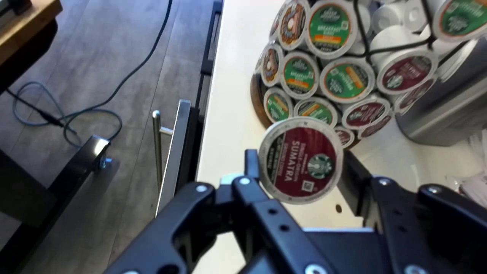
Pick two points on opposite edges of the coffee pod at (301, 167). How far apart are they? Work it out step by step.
Actual size ≈ 5.1 cm
Edges: (299, 117), (303, 204)
Size in pixels = √((303 − 299)² + (204 − 117)²) = 87 px
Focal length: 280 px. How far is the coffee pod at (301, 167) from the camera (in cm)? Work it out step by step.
Depth = focal length × actual size ÷ size in pixels = 280 × 5.1 ÷ 87 = 16.4 cm
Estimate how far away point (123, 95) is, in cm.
132.3
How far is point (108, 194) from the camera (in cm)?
110.7
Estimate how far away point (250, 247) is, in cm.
10.6
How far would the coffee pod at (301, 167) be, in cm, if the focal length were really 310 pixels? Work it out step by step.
Depth = focal length × actual size ÷ size in pixels = 310 × 5.1 ÷ 87 = 18.2 cm
